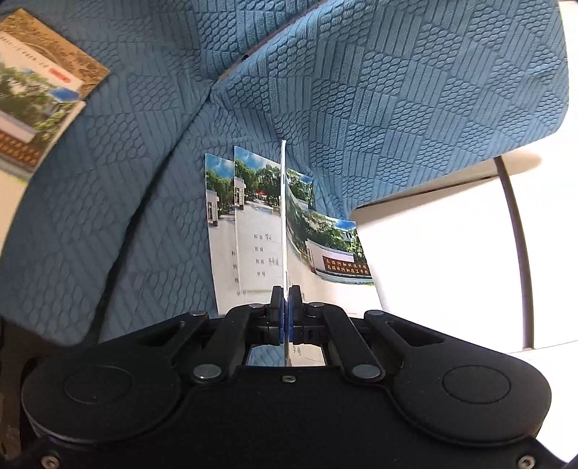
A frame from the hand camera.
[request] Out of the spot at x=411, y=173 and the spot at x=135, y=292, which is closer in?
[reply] the spot at x=135, y=292
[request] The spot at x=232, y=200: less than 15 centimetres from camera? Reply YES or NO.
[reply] NO
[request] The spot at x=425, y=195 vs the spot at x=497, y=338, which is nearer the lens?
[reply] the spot at x=497, y=338
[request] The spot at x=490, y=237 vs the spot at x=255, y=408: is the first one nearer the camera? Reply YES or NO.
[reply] NO
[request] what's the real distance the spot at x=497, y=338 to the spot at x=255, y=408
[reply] 46.5 centimetres
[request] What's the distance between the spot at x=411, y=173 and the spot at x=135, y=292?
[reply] 43.7 centimetres
